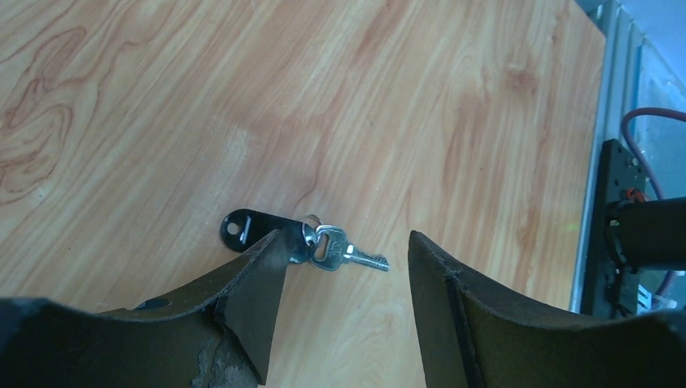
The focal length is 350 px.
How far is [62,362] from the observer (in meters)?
0.04

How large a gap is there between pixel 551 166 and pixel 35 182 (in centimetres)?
35.6

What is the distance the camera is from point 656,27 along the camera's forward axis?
1.472ft

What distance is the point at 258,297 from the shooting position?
0.330ft

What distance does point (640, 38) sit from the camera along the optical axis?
454 millimetres

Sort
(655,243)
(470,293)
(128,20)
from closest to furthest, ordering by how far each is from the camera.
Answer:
(470,293) → (128,20) → (655,243)

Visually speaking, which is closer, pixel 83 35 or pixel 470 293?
pixel 470 293

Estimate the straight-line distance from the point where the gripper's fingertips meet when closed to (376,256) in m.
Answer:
0.07

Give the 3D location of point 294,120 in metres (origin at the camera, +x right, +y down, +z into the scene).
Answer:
(-0.031, -0.044, 0.198)

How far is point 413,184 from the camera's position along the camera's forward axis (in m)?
0.23

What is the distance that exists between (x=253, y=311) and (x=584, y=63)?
43.5cm

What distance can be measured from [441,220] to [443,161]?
43mm

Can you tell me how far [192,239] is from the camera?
6.42 inches

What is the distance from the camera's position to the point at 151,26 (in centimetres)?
16.9

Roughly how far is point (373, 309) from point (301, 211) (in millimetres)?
72

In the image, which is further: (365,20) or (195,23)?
(365,20)

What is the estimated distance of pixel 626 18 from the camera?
44.8cm

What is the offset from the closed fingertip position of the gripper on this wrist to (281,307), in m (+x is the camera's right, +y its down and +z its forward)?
(-0.033, 0.039, 0.029)

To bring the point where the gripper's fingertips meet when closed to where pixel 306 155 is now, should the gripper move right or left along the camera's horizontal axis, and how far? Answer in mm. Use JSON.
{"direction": "left", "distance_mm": 23}

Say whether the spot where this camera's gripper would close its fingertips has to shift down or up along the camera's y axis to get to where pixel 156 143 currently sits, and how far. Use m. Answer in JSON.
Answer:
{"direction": "up", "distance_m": 0.043}

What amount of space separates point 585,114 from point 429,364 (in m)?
0.36

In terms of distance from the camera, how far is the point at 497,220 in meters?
0.27

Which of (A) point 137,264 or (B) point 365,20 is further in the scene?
(B) point 365,20

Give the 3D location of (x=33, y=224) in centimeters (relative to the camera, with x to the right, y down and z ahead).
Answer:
(-12.5, 1.1, 13.6)

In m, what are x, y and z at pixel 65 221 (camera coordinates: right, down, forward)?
(-0.116, 0.010, 0.141)

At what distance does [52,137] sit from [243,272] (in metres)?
0.12

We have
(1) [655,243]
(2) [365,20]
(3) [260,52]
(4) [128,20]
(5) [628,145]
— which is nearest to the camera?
(4) [128,20]
